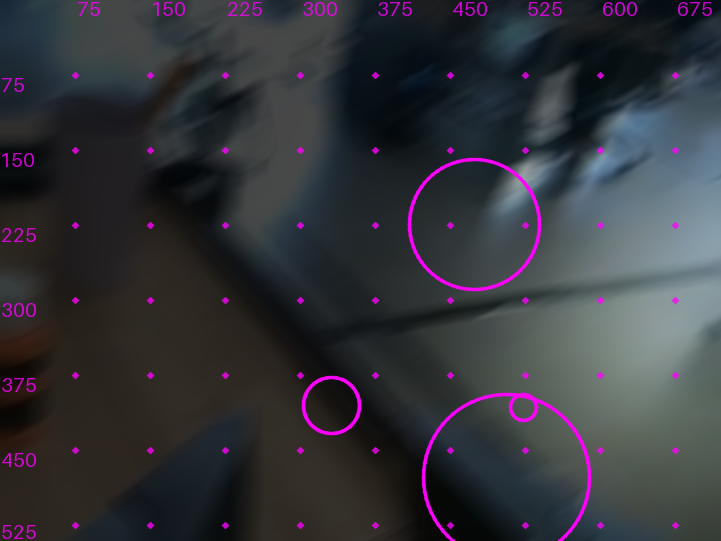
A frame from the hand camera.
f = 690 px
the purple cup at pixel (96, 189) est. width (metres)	0.069
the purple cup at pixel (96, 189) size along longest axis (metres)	0.144
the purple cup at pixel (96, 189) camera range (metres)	0.465
